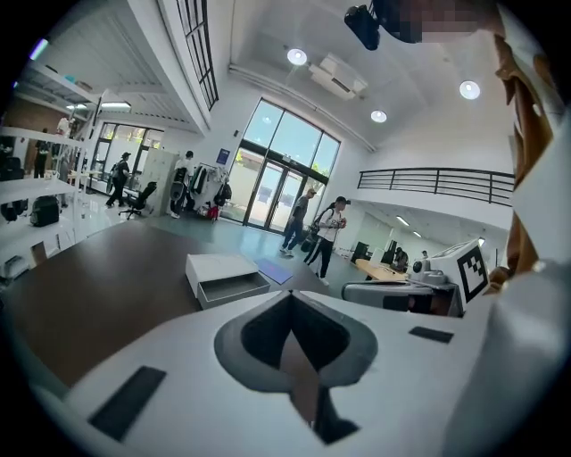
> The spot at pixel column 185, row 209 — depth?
3.39 metres
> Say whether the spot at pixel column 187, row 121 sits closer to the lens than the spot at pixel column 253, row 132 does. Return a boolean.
true
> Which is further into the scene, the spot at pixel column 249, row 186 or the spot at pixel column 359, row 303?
the spot at pixel column 249, row 186
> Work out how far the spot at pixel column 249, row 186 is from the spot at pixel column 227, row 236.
1.92 metres
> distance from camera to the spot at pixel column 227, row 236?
3.19 metres
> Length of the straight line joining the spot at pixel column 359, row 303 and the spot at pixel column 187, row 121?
5.15 metres
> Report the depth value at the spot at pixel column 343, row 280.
3.14 metres
